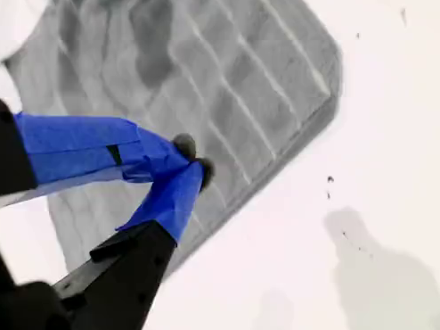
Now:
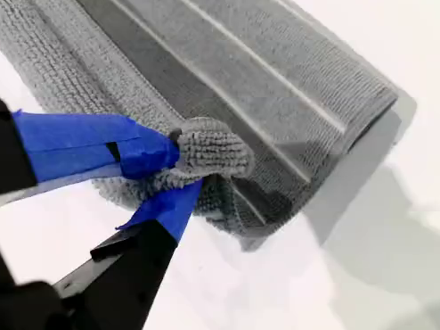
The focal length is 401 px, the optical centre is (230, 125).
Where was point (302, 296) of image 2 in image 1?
out of view
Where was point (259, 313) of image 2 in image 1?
out of view
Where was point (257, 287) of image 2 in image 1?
out of view
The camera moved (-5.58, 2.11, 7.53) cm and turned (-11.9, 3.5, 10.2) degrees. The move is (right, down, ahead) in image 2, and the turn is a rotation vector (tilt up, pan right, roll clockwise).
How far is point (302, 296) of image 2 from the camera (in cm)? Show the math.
Match in image 1: out of view, so can't triangulate
Estimated depth ≈ 18.2 cm
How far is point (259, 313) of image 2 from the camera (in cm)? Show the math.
Match in image 1: out of view, so can't triangulate
Estimated depth ≈ 19.3 cm
